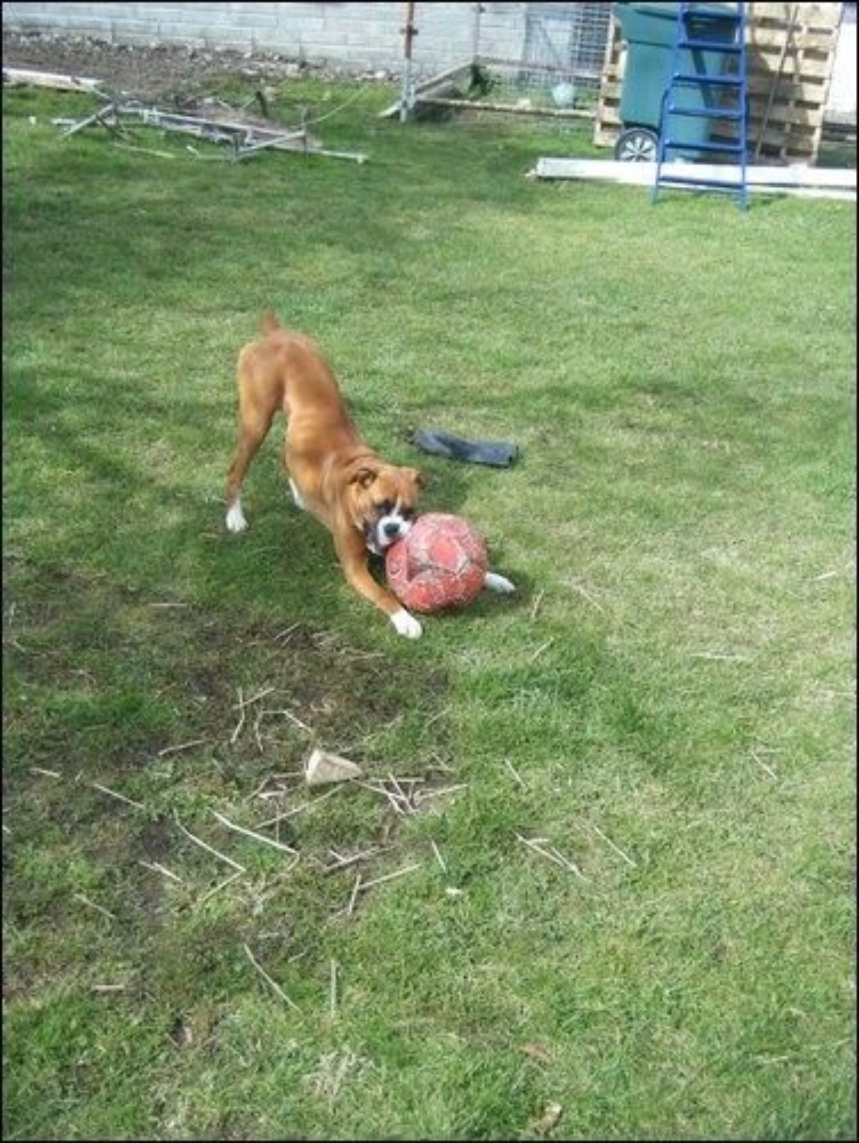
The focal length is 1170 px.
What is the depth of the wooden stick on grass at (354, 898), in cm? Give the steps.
Edges: (360, 873), (347, 917)
Actual size ≈ 11.8 cm
Size in pixels = √((360 − 347)² + (917 − 873)²) = 46 px
Depth = focal length × actual size / size in pixels = 1170 × 11.8 / 46 = 300.1 cm
